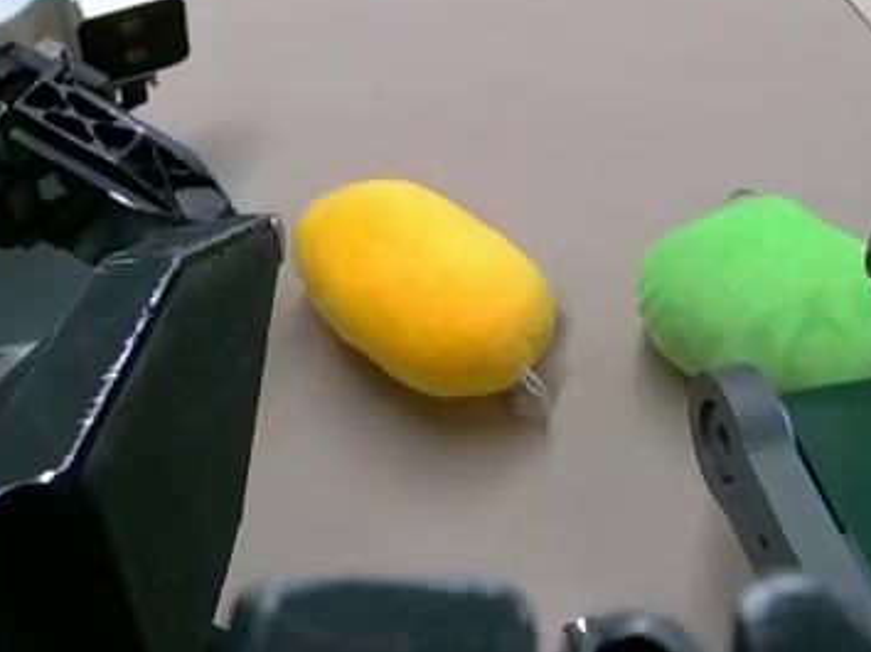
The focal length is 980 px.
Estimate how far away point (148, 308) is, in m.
0.07
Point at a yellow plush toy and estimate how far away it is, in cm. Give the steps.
Location: (409, 274)
Opposite edges: (307, 212), (532, 362)
Apparent span = √((532 − 307)² + (362 − 212)²) = 270 px
Actual span ≈ 9.1 cm
Depth = focal length × actual span / apparent span = 980 × 9.1 / 270 = 33.0 cm
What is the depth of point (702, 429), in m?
0.26
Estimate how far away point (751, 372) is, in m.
0.26
